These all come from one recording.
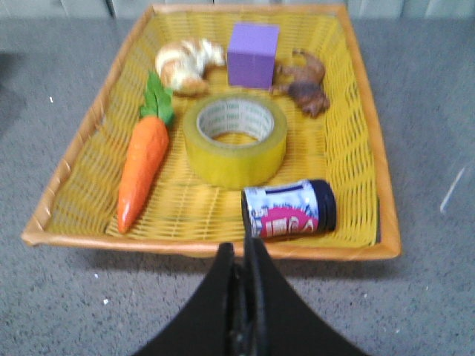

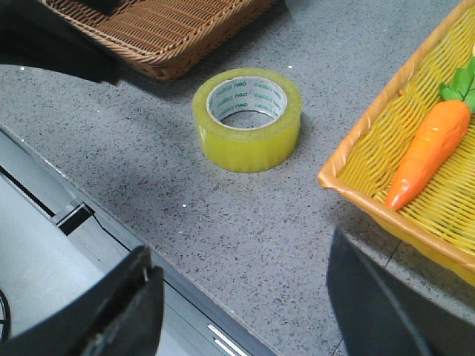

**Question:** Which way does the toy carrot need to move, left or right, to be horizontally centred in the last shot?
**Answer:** Left.

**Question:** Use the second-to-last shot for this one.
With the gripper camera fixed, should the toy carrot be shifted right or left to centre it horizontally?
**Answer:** Right.

